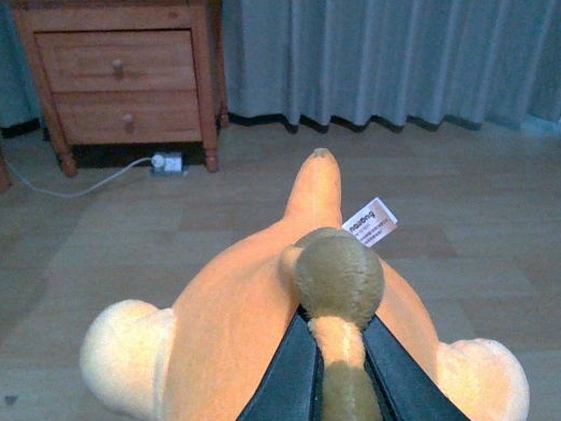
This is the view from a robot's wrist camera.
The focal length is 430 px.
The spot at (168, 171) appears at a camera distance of 128.7 centimetres.
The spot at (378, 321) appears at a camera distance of 9.1 centimetres.
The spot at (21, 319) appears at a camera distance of 82.5 centimetres.
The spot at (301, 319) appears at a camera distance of 9.1 centimetres.
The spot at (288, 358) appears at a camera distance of 7.8 centimetres.
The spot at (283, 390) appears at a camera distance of 7.0 centimetres.
